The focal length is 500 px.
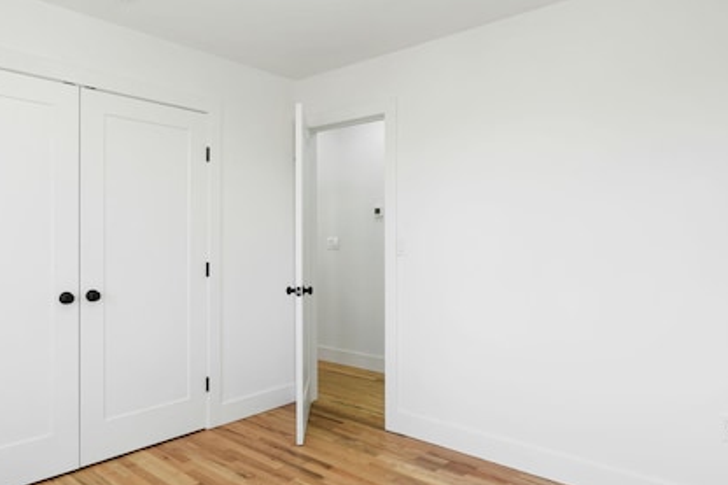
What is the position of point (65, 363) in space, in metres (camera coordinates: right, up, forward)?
(-1.68, -0.68, 2.84)

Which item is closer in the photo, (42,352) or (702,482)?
(702,482)

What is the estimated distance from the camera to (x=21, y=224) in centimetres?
268

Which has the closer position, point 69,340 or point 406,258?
point 69,340

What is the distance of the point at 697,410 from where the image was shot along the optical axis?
2.30 m

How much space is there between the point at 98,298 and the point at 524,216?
252 cm

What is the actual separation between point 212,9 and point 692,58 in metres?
2.48

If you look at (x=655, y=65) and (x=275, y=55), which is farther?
(x=275, y=55)

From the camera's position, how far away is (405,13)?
2868mm

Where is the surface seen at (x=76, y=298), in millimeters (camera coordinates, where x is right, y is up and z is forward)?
(-1647, -320, 2883)

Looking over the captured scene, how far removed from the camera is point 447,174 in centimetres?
319

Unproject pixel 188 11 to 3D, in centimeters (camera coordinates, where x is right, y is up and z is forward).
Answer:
(-100, 131, 286)

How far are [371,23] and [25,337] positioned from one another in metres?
2.62

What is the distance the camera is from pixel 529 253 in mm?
2841

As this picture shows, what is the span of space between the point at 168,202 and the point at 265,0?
4.59 feet

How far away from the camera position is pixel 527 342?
2849 millimetres

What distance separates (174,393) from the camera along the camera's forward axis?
3.33 meters

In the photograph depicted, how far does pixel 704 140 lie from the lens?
2.29m

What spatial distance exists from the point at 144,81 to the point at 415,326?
234 cm

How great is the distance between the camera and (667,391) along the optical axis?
2.38 metres

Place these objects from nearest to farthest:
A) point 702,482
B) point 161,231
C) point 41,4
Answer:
point 702,482 → point 41,4 → point 161,231

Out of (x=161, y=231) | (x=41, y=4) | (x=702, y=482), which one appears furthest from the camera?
(x=161, y=231)

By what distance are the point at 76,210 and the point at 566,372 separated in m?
2.88
